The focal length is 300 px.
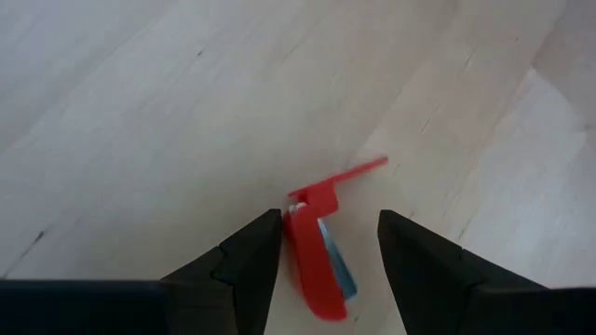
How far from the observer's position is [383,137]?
12.6 centimetres

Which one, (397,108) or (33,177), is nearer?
(33,177)

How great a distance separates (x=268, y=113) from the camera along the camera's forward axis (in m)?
0.116

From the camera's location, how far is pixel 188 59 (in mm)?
112

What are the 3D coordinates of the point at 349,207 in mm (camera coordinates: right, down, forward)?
(19, 14, 118)

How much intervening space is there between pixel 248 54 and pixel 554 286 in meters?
0.169

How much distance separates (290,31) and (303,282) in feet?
0.319

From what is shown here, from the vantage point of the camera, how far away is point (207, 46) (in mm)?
114

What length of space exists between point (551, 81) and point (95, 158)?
207mm

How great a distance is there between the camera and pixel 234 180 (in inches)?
4.31

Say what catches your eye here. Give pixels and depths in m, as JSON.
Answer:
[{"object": "small red stapler remover", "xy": [315, 249], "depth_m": 0.103}]

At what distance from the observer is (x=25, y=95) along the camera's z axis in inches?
3.83

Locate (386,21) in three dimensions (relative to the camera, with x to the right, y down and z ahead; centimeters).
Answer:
(3.8, -6.6, 13.4)

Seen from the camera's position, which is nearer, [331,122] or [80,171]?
[80,171]

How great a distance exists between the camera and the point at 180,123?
108mm

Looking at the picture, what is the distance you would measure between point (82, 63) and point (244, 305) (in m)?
0.099

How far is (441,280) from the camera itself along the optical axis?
66mm

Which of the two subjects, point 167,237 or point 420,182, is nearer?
point 167,237
